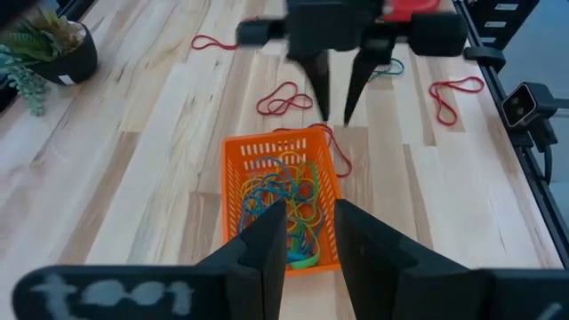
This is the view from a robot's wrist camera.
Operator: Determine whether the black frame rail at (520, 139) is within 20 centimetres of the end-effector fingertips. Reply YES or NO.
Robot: NO
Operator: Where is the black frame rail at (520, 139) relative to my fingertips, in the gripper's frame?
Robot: right 29.1 centimetres, then down 4.1 centimetres, then forward 26.1 centimetres
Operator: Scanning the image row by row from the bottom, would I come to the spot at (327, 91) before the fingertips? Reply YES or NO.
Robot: NO
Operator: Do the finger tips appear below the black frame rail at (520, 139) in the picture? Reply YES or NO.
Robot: YES
